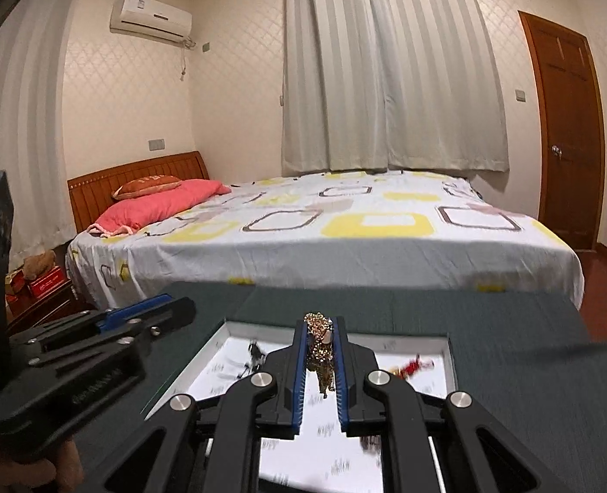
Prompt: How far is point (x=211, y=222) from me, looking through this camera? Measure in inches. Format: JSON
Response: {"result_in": 37.4}

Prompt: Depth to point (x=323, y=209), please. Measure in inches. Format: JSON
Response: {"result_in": 33.7}

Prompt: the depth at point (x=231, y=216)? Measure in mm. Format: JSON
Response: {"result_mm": 982}

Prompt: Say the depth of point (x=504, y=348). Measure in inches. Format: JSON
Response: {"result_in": 10.3}

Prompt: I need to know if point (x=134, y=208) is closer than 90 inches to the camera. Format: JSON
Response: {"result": true}

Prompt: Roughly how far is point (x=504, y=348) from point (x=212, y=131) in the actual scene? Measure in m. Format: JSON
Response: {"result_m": 2.450}

